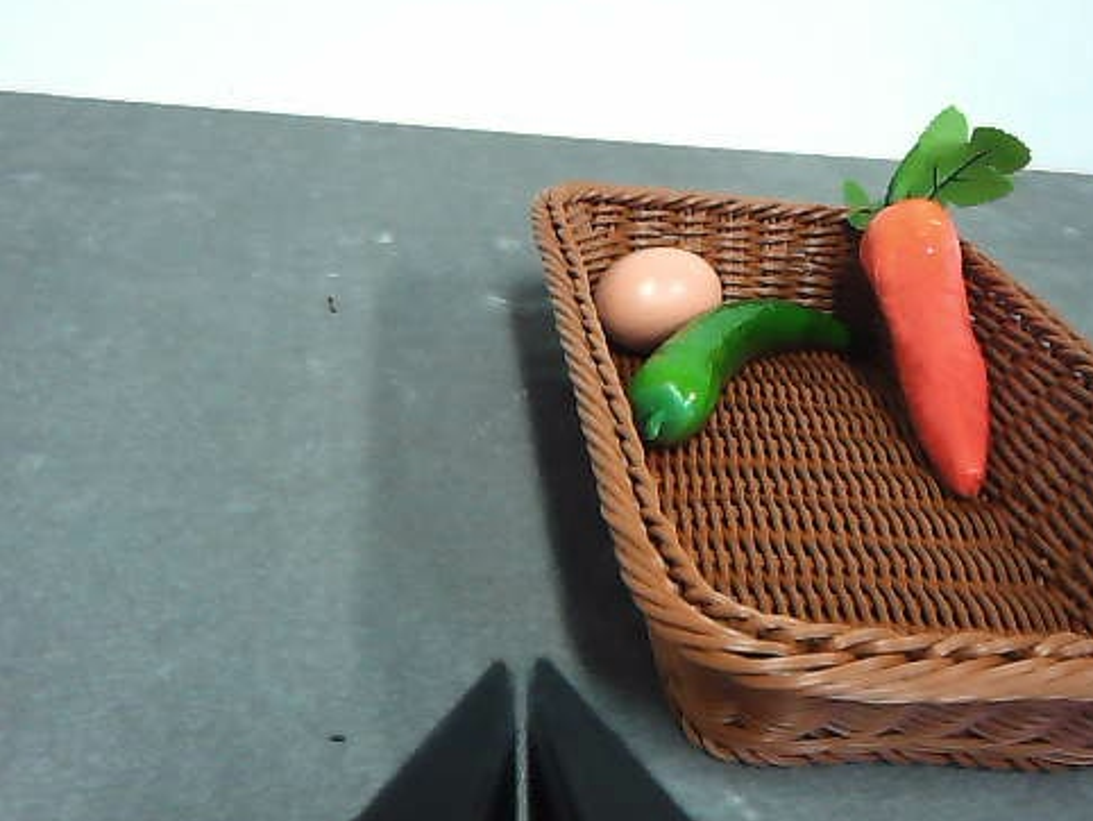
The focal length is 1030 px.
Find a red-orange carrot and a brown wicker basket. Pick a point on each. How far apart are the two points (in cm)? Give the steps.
Red-orange carrot: at (910, 257), depth ≈ 42.8 cm
Brown wicker basket: at (1032, 570), depth ≈ 35.4 cm
Difference in the image plane ≈ 12.1 cm
Depth difference = 42.8 - 35.4 = 7.4 cm
Total distance = √(difference in the image plane² + depth difference²) = √(12.1² + 7.4²) = 14.2 cm
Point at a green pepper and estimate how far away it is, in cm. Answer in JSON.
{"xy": [679, 384], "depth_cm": 37.2}
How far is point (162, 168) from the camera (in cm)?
60.3
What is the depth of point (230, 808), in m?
0.251
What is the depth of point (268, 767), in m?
0.262
